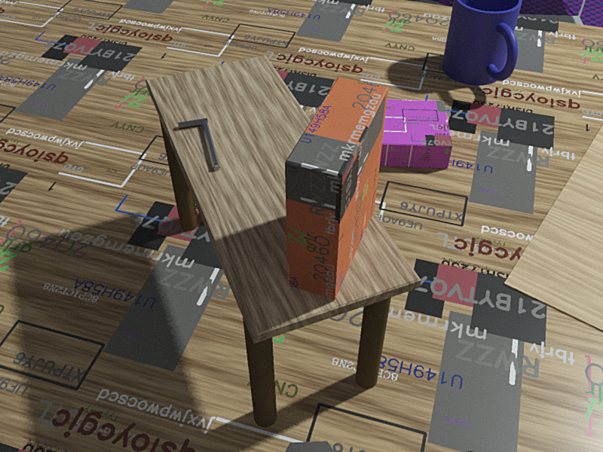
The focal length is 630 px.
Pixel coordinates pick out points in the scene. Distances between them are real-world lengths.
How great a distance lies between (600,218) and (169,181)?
1.228 feet

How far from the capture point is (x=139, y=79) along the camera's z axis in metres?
0.683

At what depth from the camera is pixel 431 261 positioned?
503 millimetres

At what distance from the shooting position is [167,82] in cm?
44.8

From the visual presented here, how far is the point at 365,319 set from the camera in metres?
0.373

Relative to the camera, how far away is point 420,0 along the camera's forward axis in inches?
92.41

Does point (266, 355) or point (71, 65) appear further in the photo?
point (71, 65)

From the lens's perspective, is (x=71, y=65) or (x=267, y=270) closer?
(x=267, y=270)

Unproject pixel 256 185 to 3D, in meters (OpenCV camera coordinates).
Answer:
(-0.026, -0.024, 0.373)

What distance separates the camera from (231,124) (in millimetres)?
414

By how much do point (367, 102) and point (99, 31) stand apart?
0.567m

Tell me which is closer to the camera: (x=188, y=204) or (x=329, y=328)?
(x=329, y=328)

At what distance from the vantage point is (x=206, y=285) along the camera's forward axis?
486 mm

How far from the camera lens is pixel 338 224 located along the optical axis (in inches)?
10.83

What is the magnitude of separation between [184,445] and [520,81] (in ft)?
1.681

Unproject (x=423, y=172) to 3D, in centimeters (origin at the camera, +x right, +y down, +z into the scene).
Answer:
(11.1, -4.9, 57.8)

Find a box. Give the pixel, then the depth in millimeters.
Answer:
(416, 135), 572 millimeters

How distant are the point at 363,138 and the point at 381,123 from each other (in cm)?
3.6
